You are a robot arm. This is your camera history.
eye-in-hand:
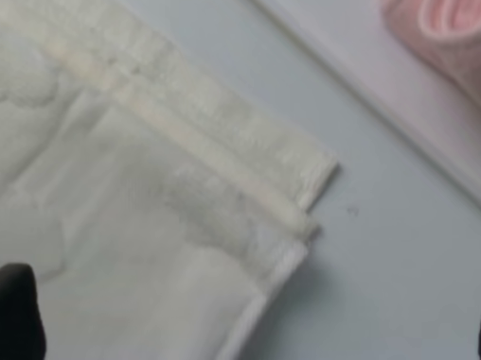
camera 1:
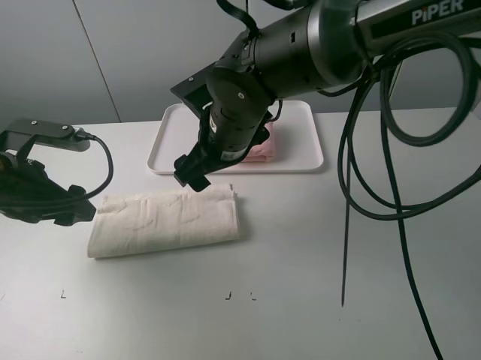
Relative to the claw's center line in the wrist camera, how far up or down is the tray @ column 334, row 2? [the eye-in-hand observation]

up by 3.5 centimeters

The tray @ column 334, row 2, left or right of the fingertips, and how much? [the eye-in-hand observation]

right by 3.6 centimeters

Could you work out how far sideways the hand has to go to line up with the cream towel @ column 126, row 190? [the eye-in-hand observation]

left by 4.8 centimeters

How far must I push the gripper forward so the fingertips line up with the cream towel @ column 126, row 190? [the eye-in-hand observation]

9.7 centimeters

